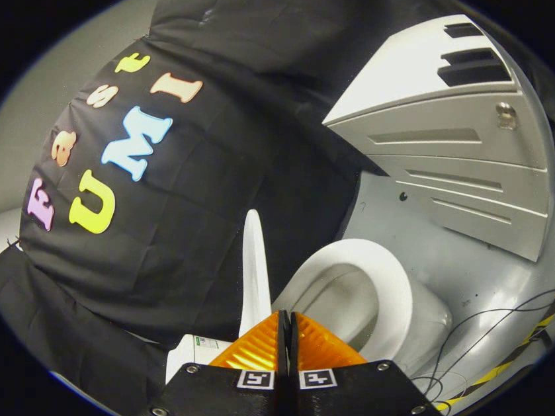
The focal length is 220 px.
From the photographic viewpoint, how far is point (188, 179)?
985 millimetres

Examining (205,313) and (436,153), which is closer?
(436,153)

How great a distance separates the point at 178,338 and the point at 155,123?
1.34 m

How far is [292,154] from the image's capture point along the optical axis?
1.15 m

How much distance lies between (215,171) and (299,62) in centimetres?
72.8

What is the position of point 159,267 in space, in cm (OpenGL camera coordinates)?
(-59.2, -32.7, -92.6)

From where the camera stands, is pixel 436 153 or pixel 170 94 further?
pixel 170 94

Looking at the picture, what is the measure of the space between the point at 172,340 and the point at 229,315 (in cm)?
40.2

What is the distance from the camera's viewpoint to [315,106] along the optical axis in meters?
1.08

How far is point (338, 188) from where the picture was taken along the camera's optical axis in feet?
4.12

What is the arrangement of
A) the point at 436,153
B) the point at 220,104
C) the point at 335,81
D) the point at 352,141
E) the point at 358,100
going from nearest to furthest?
the point at 436,153 < the point at 358,100 < the point at 352,141 < the point at 335,81 < the point at 220,104

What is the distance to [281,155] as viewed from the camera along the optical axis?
1.13 meters

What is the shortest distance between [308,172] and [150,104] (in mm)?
1008

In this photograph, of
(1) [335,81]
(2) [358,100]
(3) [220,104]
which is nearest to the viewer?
(2) [358,100]

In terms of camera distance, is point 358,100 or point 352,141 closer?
point 358,100

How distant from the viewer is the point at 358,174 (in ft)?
4.37

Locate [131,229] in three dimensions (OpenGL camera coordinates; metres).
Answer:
(-0.726, -0.106, -0.897)

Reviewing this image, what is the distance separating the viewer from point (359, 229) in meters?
1.12

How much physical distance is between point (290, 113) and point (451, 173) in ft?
3.35

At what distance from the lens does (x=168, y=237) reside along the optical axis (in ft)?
3.11

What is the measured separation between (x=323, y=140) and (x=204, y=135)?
679mm

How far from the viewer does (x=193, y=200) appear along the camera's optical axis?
990mm

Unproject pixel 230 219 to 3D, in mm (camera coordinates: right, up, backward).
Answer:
(-229, -61, -1037)
